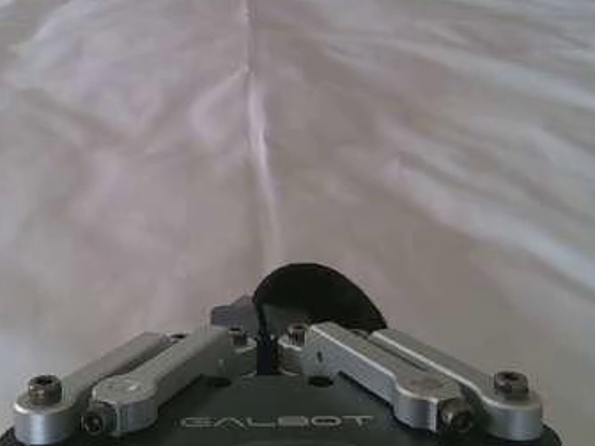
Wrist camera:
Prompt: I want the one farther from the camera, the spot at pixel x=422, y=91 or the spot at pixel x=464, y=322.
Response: The spot at pixel x=422, y=91 is farther.

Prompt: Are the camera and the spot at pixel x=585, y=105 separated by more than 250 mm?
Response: Yes.

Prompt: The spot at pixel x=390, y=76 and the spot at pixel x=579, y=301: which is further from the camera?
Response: Probably the spot at pixel x=390, y=76.

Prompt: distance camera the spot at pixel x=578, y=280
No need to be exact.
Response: 363 mm from the camera.

